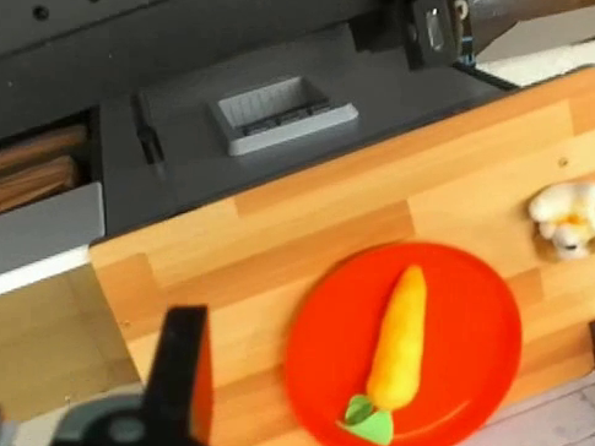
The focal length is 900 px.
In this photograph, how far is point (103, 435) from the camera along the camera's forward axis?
11.1 centimetres

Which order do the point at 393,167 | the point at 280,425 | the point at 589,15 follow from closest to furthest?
1. the point at 393,167
2. the point at 280,425
3. the point at 589,15

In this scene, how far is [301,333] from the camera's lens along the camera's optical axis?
647mm

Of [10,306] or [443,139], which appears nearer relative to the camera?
[443,139]

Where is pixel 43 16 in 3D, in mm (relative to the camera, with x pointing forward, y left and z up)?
(421, 118, 96)

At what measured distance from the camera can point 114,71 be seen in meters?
0.43

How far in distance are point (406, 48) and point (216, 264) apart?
9.55 inches

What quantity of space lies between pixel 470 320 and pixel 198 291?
0.667 ft

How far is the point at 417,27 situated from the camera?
1.407ft

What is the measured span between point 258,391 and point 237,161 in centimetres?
17.7

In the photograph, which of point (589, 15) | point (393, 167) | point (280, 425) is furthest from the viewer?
point (589, 15)

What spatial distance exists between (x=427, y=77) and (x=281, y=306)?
0.24 meters

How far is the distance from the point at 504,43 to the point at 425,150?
349 mm

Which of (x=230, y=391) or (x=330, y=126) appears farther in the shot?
(x=330, y=126)

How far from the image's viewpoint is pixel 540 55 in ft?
3.93

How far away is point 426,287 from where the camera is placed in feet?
2.14

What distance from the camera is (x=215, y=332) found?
2.113 ft

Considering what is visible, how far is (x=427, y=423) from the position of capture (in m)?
0.69

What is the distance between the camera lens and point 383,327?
2.132 feet

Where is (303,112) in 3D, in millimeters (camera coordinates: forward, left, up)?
(741, -5, 91)

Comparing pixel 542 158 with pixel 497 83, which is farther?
pixel 497 83

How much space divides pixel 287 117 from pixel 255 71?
18.4cm

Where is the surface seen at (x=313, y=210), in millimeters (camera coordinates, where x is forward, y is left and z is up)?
(627, -11, 9)
